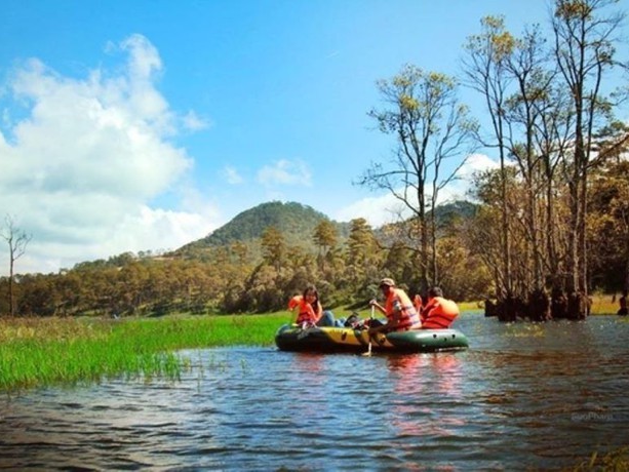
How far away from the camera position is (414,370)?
12.2 meters

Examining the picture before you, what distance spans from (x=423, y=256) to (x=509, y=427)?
29.2 m

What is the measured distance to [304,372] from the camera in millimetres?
12549

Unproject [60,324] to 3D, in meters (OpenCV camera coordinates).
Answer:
(-8.17, 2.85, 21.51)

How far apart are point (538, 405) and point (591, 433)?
1.58 meters

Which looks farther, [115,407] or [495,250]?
[495,250]

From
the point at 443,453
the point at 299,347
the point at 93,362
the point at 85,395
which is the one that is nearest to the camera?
the point at 443,453

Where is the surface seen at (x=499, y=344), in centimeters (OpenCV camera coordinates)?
(503, 295, 1811)

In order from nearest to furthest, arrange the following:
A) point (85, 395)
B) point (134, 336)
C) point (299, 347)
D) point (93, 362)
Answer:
point (85, 395) < point (93, 362) < point (299, 347) < point (134, 336)

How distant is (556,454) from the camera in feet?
18.0

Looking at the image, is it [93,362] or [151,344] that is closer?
[93,362]

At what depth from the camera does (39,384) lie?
11595 mm

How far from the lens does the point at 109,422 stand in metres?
7.80

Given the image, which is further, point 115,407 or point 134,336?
point 134,336

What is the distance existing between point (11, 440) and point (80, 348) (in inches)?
353

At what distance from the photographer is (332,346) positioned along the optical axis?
1721 centimetres

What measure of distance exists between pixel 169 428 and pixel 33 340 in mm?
11648

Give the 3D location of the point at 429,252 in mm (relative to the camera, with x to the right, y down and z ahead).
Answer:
(6588, 972, 38154)

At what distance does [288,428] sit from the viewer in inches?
279

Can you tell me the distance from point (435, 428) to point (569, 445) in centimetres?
142

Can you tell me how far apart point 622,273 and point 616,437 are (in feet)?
169

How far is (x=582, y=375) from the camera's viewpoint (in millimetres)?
10512

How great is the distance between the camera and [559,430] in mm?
6394
